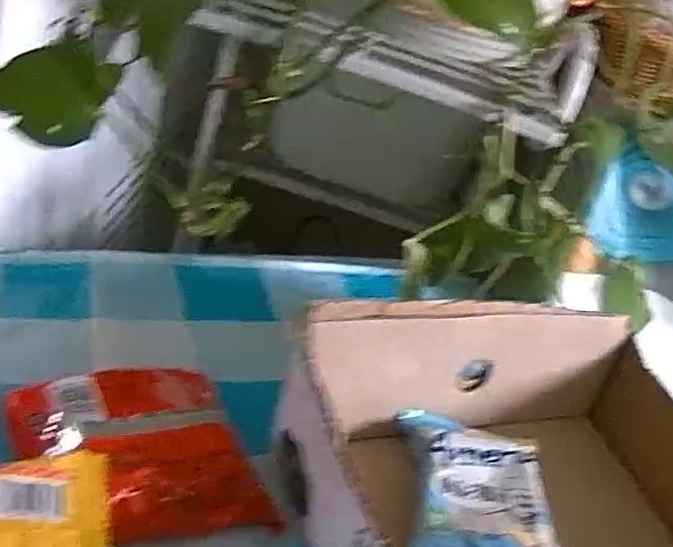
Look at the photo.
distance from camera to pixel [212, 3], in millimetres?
364

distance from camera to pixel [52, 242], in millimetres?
499

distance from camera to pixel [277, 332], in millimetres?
428

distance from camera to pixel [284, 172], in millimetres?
673

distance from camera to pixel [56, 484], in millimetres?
246

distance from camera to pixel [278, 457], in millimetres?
317

